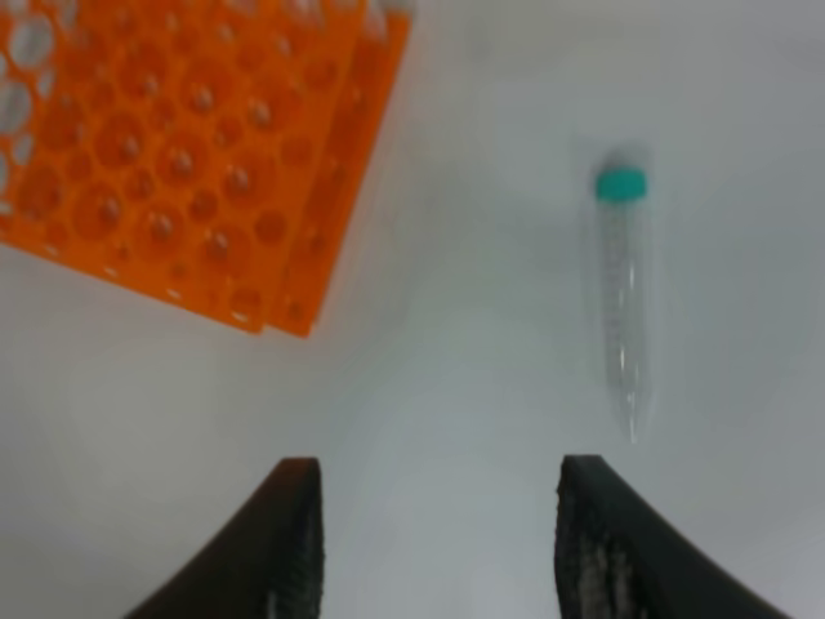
Q1. What is the distance that the fingertips are from the loose tube near (625, 311) in mm?
A1. That's about 251 mm.

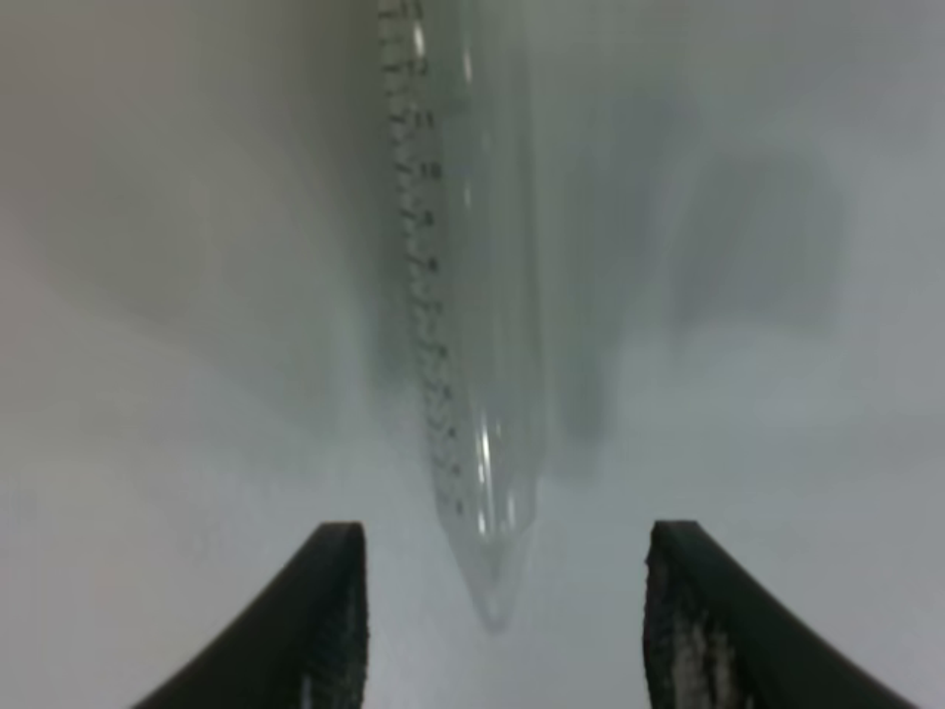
Q2. What is the distance that the fingertips are from the test tube near (473, 327) in mm?
A2. That's about 42 mm.

